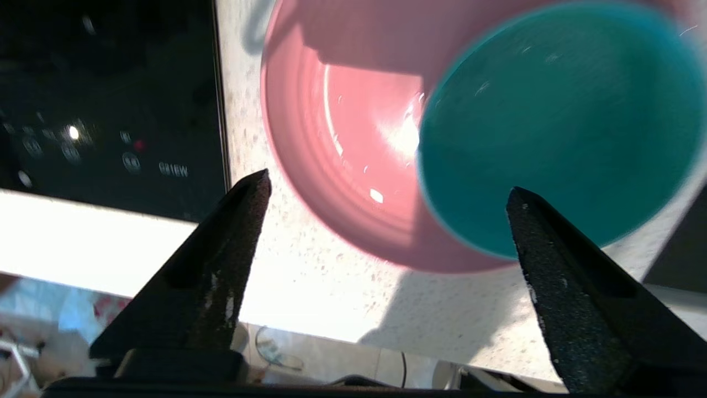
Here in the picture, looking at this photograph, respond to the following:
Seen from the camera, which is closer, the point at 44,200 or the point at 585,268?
the point at 585,268

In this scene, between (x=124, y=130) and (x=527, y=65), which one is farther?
(x=124, y=130)

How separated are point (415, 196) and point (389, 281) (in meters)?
0.076

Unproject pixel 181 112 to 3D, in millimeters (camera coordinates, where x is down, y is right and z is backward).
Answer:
(-58, -107, -222)

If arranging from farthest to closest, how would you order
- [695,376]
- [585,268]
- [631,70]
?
[631,70] → [585,268] → [695,376]

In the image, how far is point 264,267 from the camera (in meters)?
0.278

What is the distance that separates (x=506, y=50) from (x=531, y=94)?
27 mm

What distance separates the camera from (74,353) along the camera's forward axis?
1.803 m

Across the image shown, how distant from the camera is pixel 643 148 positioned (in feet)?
0.529

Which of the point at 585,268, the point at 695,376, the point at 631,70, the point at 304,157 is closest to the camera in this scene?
the point at 695,376

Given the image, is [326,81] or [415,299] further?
[415,299]

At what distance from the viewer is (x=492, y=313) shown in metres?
0.263

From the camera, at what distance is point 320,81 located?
0.622 ft

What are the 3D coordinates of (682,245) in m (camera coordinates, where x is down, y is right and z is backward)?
(0.025, 0.205, -0.219)

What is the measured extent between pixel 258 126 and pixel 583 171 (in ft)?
0.614

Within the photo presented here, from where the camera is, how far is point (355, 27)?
177 mm

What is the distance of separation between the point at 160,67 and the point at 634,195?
25.9 centimetres

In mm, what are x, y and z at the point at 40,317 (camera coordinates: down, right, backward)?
(562, -1572, -1785)

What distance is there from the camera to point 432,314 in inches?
10.76

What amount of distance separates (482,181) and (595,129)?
2.40 inches

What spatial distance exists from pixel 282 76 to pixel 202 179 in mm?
105

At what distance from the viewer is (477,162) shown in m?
0.203

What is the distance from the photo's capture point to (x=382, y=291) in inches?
10.65
